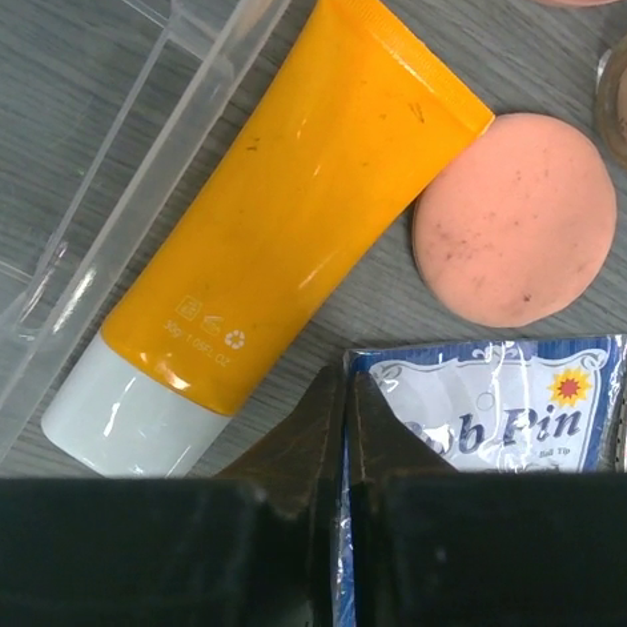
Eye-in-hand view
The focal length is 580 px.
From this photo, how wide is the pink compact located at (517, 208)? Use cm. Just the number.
5.2
